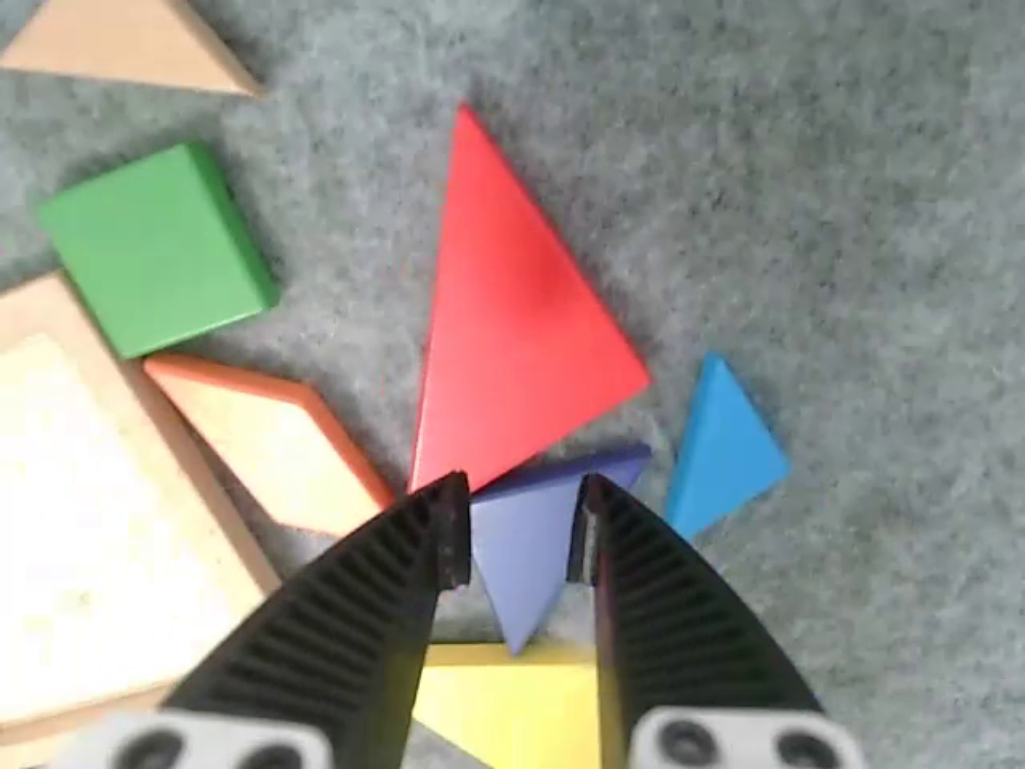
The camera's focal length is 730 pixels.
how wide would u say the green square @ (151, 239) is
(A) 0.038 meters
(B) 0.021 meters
A
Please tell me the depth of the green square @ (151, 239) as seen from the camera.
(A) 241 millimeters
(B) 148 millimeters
B
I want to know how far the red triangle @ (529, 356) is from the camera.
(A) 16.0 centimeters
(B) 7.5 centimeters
A
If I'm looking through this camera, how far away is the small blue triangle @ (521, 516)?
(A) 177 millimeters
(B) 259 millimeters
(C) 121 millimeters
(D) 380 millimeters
A
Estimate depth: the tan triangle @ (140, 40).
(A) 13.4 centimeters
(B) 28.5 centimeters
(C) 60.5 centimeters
A
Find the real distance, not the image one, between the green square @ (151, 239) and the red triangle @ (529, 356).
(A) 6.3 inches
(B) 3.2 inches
B
